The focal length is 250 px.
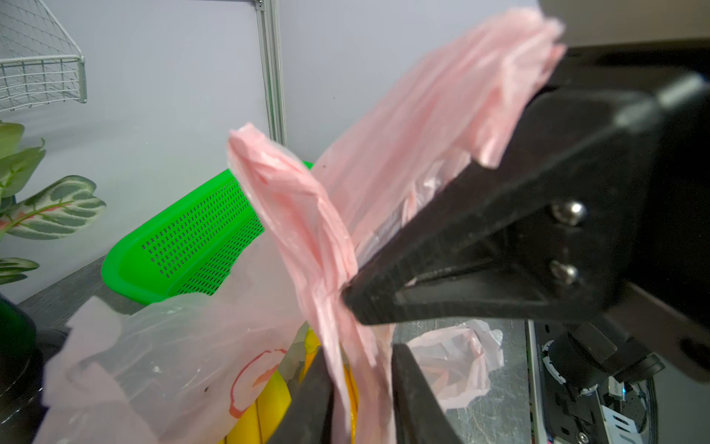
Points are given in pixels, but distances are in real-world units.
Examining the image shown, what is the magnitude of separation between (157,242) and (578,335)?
0.605 m

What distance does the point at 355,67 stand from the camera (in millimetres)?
599

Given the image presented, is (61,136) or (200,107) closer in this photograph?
(61,136)

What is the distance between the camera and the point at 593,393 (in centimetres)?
35.5

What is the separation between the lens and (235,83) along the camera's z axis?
60.6cm

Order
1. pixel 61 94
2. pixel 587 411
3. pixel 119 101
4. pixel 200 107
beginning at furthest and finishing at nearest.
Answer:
1. pixel 200 107
2. pixel 119 101
3. pixel 587 411
4. pixel 61 94

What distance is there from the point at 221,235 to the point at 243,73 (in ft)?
1.280

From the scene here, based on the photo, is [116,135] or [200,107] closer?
[116,135]

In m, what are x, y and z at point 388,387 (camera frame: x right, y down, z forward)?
(0.010, 0.050, 0.079)

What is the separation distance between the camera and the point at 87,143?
40.6 cm

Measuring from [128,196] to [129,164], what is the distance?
0.060m

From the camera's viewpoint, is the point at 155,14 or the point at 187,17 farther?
the point at 187,17

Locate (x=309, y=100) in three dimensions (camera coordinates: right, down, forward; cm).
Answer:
(-13.3, -30.4, 68.8)

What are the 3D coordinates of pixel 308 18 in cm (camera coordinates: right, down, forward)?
(-11.7, -44.4, 58.9)

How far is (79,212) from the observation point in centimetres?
21.2

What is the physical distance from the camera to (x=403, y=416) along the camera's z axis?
66mm

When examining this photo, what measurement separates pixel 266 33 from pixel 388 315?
75.1cm

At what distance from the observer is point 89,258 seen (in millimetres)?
444

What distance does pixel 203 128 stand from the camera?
0.570m

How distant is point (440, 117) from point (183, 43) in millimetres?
624

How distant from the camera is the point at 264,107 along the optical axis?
28.18 inches

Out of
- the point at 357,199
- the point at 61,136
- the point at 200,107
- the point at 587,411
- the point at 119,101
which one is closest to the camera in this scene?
the point at 357,199
